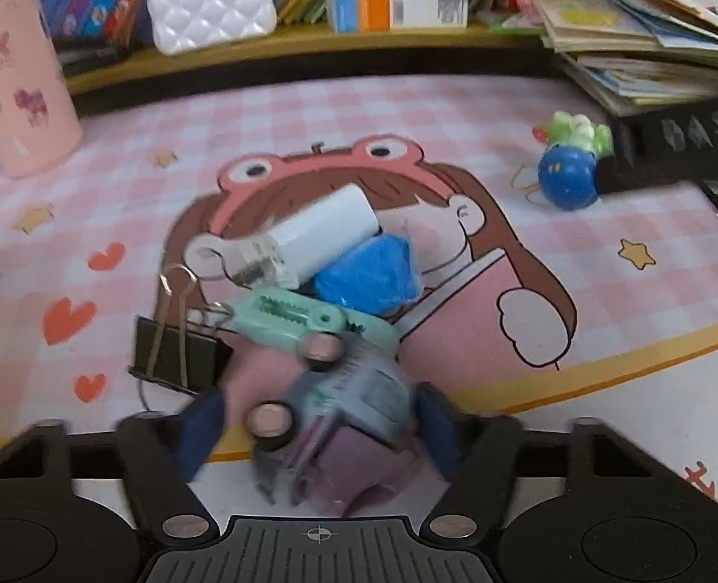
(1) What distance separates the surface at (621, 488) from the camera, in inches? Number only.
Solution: 2.6
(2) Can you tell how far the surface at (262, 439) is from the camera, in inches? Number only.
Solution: 4.4
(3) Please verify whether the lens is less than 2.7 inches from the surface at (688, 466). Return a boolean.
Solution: false
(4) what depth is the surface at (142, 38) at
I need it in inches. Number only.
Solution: 16.1
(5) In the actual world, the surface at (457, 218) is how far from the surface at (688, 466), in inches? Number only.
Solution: 7.2
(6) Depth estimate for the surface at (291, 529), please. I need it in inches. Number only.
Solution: 2.4
